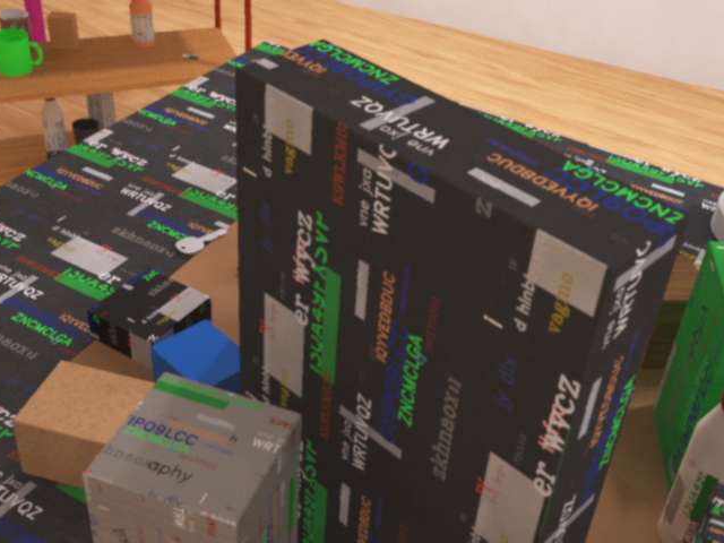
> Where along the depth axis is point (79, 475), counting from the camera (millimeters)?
about 642 mm
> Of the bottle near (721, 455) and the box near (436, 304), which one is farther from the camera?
the bottle
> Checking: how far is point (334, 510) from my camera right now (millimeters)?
about 530 mm
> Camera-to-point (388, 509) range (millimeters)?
about 489 mm
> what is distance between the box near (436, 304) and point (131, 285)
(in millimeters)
about 438 mm
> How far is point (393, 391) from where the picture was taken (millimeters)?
about 445 mm
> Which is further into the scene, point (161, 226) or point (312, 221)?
point (161, 226)
